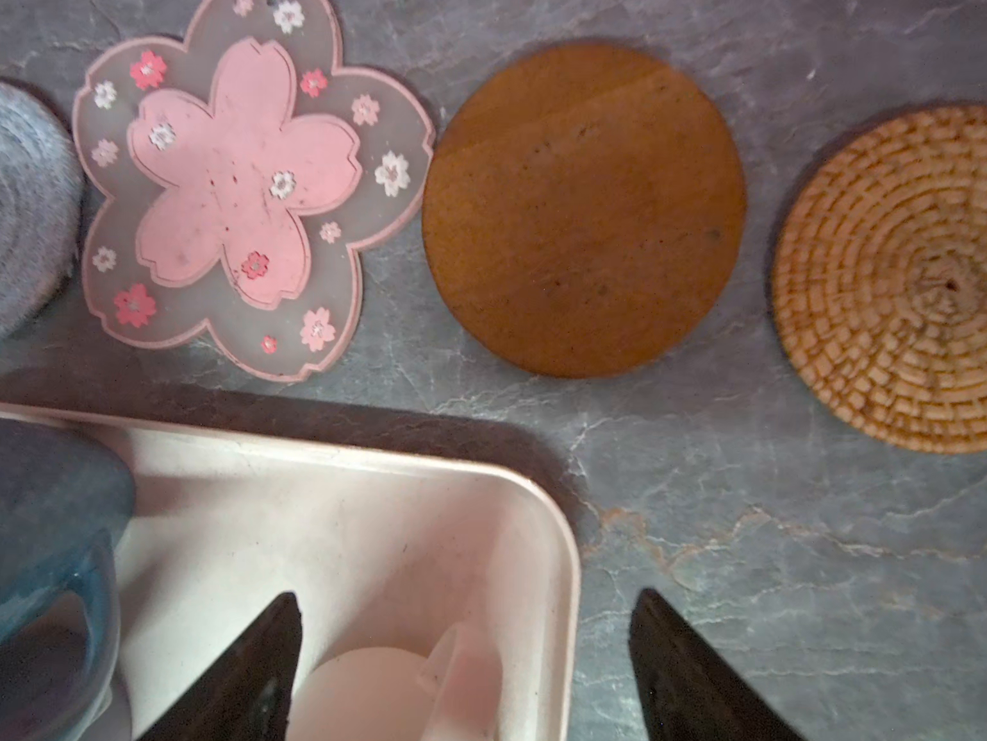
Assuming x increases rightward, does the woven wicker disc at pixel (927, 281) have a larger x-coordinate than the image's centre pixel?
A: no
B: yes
B

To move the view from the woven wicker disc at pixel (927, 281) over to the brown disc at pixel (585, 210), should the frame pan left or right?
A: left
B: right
A

